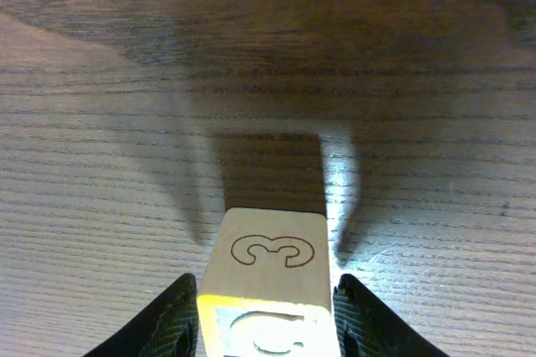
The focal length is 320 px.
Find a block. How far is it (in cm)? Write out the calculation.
Location: (264, 297)
Opposite edges: (201, 282), (330, 282)
Apparent span = 330 - 201 = 129 px
Real span ≈ 2.9 cm
Distance from the camera = focal length · real span / apparent span = 320 · 2.9 / 129 = 7.2 cm
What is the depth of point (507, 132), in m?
0.072
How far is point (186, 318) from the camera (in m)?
0.083
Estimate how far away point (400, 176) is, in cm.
8.1
